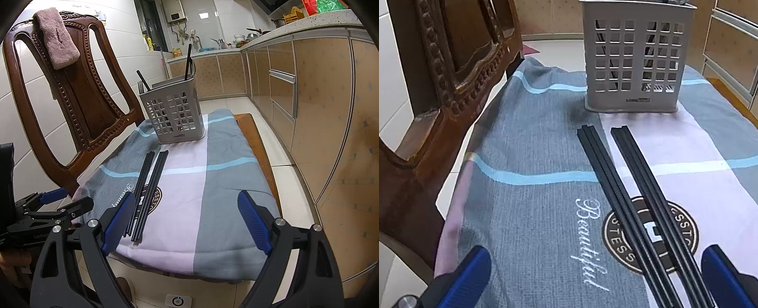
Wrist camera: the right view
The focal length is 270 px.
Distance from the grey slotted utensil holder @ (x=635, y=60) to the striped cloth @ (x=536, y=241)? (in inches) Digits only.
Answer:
9.7
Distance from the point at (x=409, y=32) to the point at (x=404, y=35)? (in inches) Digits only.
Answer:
0.2
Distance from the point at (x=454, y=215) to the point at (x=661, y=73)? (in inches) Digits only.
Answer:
11.7
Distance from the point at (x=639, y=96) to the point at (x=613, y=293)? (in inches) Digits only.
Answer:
10.4
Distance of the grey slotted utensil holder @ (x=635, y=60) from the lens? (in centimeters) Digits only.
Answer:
32.3
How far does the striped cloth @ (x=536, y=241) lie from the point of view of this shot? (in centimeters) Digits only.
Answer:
21.0
